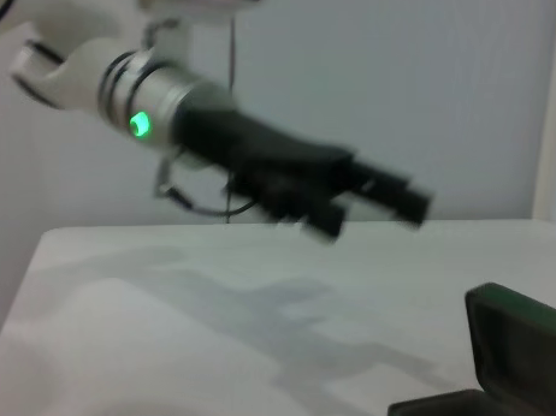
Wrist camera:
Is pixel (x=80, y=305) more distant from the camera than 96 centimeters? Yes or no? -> no
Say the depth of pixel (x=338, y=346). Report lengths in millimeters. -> 512 millimeters, roughly.
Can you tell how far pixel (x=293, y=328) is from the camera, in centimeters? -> Around 53.8 centimeters.
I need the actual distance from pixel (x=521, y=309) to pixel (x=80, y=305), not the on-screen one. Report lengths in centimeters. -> 33.3 centimeters
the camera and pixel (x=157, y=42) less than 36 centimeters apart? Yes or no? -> no
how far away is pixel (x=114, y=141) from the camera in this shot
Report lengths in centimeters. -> Maybe 77.0 centimeters.
